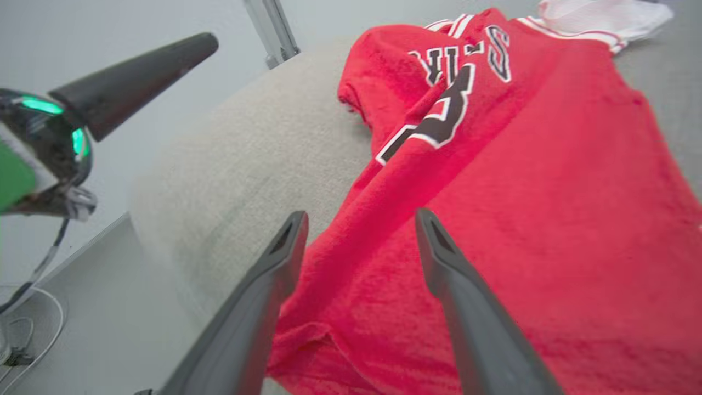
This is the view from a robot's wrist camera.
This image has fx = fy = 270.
the point at (x=279, y=184) camera distance - 25 centimeters
depth at the point at (x=565, y=52) - 24 centimeters
distance between the point at (x=222, y=290) and the point at (x=322, y=167) - 13 centimeters
farther item, the point at (x=549, y=124) vs the point at (x=222, y=290) - the point at (x=222, y=290)
viewer distance to the point at (x=600, y=285) - 12 centimeters
the point at (x=405, y=133) camera range - 19 centimeters
the point at (x=322, y=167) depth - 25 centimeters
3D distance between the point at (x=565, y=52) and the point at (x=600, y=285) - 23 centimeters
